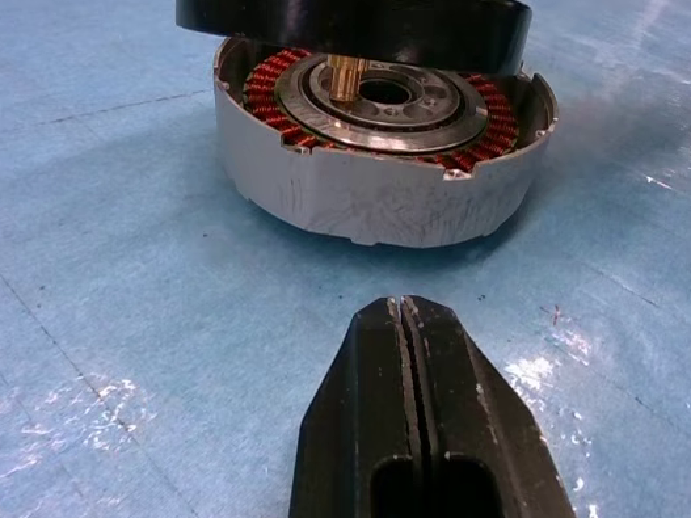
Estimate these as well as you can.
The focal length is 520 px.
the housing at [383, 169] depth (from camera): 11 cm
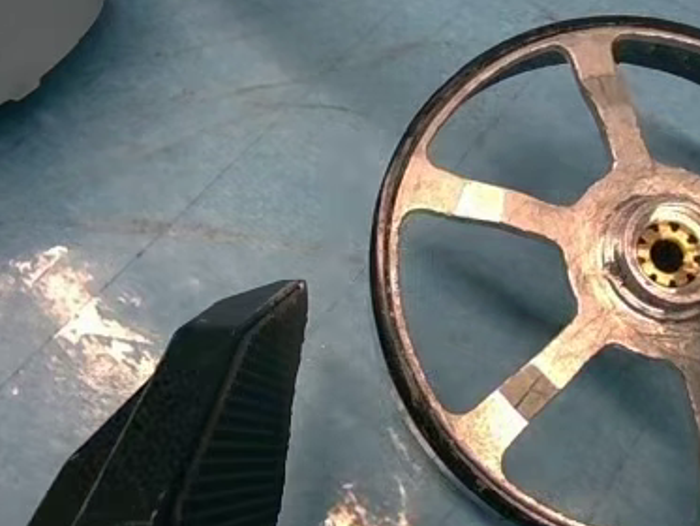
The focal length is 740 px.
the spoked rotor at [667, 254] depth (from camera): 12 cm
